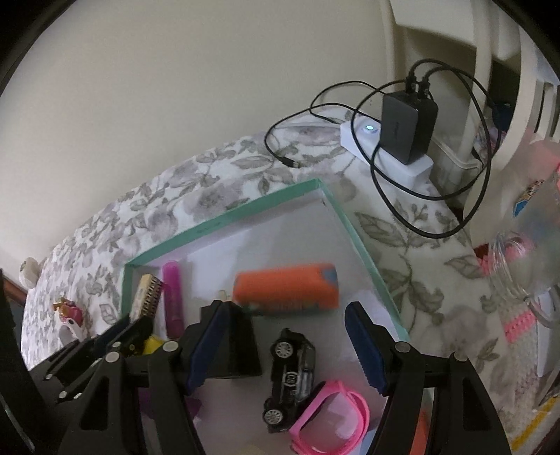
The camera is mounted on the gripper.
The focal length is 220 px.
Which side of the black charger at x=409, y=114 do I nudge, right or left, so it ends up farther from the middle of the image?
left
After a quarter turn clockwise of the image, which of the black toy car or the black charger lies closer to the left edge?
the black toy car
If the black charger slid steadily leftward across the picture while the black toy car stayed put, would their side-to-side gap shrink at first?
yes
Moving your eyes downward from the top of the picture, which do you hit first: the black charger or the black toy car?
the black charger
